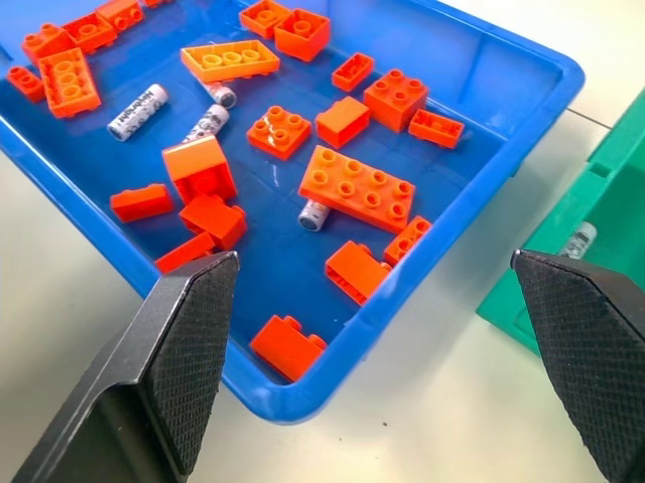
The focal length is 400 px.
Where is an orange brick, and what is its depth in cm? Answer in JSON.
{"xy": [346, 185], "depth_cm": 21.8}
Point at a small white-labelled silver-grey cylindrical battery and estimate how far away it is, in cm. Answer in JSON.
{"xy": [146, 105], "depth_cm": 26.5}
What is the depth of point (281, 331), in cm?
17.6
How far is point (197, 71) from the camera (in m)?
0.274
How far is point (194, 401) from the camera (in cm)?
7.1
